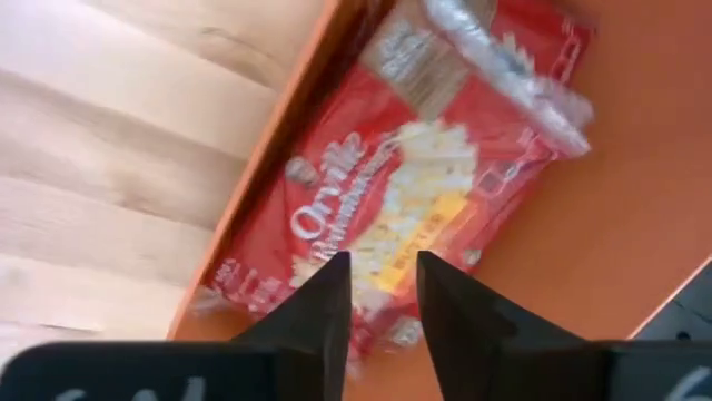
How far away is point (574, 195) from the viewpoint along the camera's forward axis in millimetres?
195

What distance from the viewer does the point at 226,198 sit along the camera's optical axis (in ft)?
0.695

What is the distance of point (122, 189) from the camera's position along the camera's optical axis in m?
0.195

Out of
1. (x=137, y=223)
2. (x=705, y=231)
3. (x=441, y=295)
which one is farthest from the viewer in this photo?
(x=137, y=223)

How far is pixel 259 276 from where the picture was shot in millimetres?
167

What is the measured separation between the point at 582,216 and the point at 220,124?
20.1cm

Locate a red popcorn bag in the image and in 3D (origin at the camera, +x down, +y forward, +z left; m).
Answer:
[378, 212], at (0.004, 0.160, -0.011)

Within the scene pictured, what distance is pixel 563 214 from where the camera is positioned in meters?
0.198

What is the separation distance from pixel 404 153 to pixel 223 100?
104mm

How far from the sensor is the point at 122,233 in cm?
20.6

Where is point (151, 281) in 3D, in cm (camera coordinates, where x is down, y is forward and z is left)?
(4.9, 22.4, 12.7)

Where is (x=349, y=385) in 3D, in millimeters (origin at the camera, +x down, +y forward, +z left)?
(117, 229, 3)

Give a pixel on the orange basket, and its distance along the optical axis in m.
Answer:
[623,233], 0.175 m

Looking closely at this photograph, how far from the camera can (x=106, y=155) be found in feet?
0.609

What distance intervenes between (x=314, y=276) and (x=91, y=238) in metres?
0.184

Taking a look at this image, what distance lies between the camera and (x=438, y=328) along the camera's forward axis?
84 mm

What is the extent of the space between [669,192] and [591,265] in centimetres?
4.8

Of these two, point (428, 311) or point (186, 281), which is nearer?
point (428, 311)

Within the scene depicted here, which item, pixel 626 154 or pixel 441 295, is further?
pixel 626 154
